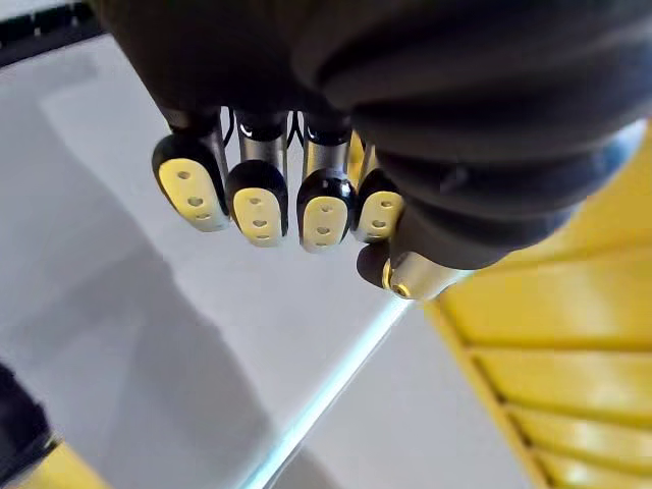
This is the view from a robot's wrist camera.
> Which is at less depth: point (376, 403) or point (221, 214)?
point (221, 214)
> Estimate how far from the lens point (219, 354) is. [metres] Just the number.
0.750
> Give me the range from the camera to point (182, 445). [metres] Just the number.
0.676
